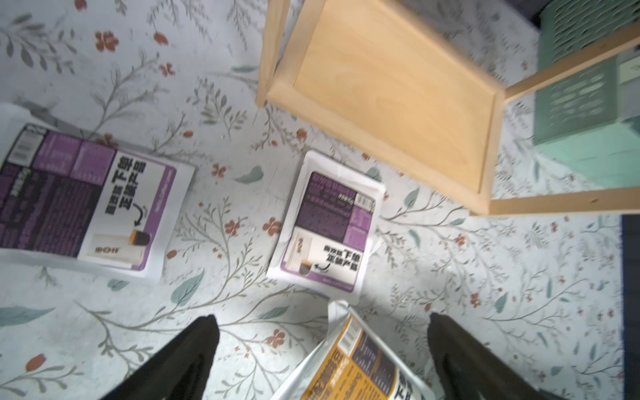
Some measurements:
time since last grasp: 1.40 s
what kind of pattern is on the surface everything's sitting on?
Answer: leafy vines and small flowers
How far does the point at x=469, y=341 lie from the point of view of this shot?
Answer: 0.075 m
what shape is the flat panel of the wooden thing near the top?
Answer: it's a rectangle with a raised frame around it.
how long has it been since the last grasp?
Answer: it's been 1.40 s since the last grasp.
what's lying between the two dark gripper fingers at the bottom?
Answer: a packet with an orange label
